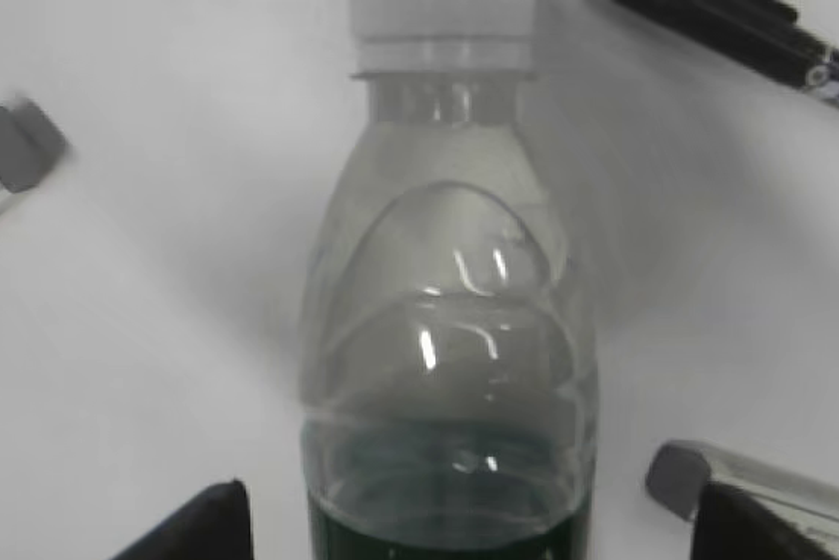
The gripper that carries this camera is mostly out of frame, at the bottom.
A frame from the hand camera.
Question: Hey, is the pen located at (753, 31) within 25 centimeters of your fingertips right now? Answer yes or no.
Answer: Yes.

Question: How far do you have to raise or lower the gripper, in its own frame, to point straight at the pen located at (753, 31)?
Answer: 7.9 centimeters up.

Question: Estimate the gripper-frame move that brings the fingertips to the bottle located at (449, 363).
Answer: 0.3 centimeters left; 2.7 centimeters up; 1.6 centimeters forward.

